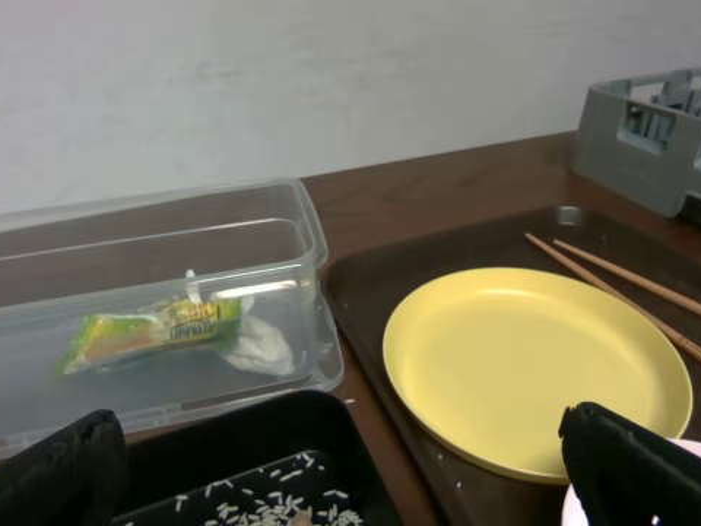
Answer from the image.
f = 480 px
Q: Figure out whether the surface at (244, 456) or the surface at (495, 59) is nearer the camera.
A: The surface at (244, 456) is the nearer one.
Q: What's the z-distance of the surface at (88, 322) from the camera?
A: It's about 35.0 cm away.
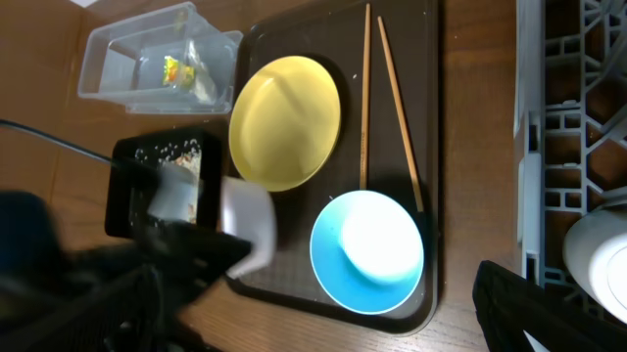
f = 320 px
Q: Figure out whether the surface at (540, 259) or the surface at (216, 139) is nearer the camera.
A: The surface at (540, 259) is the nearer one.
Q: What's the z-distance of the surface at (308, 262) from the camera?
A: It's about 39.8 cm away.
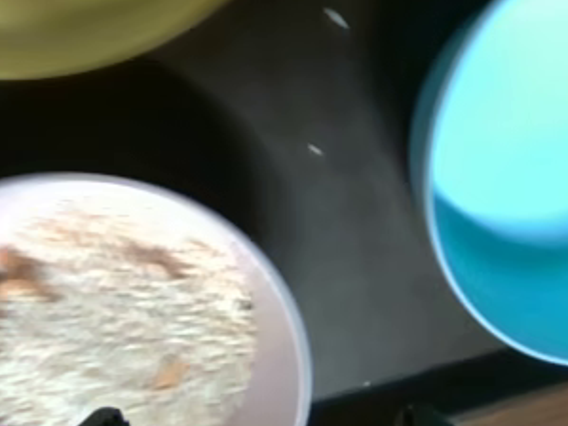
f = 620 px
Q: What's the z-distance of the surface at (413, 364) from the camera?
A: It's about 21.9 cm away.
